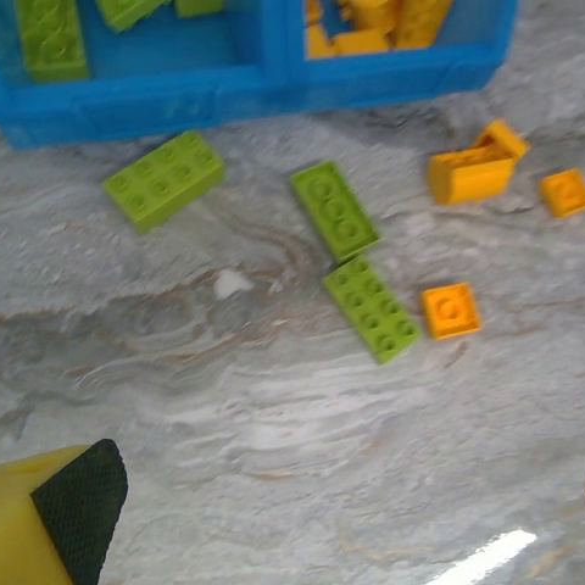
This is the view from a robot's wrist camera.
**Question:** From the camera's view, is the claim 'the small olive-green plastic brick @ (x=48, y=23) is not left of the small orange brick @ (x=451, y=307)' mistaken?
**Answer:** Yes.

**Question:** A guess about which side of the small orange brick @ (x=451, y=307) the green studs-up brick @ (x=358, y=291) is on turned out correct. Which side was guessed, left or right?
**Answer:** Left.

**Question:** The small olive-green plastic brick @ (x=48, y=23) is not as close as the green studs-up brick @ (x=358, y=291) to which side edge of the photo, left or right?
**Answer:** Right.

